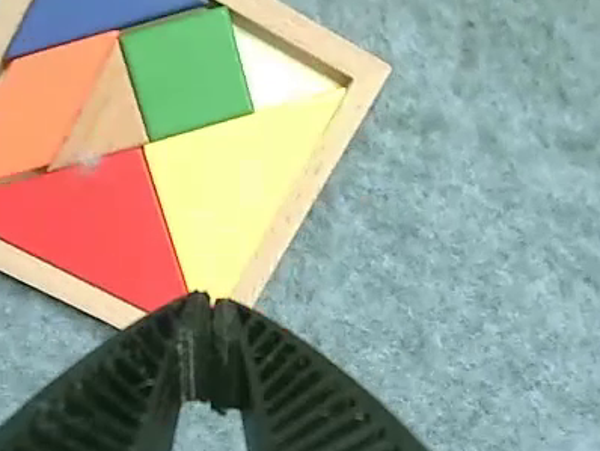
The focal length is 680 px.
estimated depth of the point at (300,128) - 22.3 cm.
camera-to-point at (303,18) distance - 21.7 cm.
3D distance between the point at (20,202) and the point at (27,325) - 4.6 cm.
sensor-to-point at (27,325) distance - 23.5 cm.
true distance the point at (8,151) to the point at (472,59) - 15.8 cm.
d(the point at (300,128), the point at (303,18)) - 3.5 cm.
